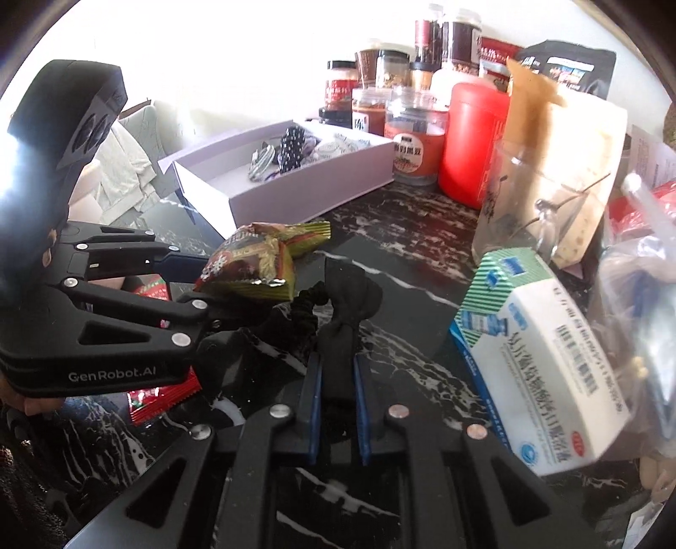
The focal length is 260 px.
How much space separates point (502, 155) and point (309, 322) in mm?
177

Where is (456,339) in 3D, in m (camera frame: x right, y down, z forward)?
(0.081, 0.033, 0.161)

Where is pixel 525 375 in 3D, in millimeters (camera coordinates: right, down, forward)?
(90, 41, 96)

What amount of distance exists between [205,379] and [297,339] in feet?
0.225

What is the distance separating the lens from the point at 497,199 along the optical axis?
0.522 feet

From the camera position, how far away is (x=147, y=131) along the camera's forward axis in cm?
65.0

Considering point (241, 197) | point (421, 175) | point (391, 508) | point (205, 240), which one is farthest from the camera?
point (421, 175)

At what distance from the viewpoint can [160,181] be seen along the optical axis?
750 millimetres

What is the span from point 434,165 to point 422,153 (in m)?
0.025

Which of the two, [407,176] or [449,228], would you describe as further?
[407,176]

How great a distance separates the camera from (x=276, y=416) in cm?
7.3

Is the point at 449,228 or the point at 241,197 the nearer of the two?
the point at 241,197

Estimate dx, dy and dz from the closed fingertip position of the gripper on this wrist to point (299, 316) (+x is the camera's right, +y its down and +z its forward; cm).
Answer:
(-2.4, -2.0, 2.8)

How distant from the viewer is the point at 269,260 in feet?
0.402

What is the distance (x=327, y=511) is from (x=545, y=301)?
0.496 feet

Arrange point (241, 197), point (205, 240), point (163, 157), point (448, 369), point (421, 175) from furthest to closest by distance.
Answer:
point (163, 157), point (421, 175), point (205, 240), point (241, 197), point (448, 369)

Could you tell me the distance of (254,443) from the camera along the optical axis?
0.199 ft

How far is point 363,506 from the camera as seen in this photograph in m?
0.099

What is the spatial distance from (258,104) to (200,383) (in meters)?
0.733

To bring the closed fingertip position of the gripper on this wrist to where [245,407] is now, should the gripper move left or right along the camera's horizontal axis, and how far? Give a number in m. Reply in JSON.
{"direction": "left", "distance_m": 0.056}

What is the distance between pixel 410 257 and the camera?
0.726 ft

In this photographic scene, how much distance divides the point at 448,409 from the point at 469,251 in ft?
0.514

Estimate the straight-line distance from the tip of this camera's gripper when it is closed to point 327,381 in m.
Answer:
0.014

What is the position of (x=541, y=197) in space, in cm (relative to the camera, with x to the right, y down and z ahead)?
(13.3, -6.1, 12.3)

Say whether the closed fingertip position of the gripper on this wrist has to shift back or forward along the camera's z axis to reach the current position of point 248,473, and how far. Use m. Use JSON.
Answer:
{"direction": "back", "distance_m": 0.080}

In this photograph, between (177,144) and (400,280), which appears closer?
(400,280)

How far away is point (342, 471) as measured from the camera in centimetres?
11.3
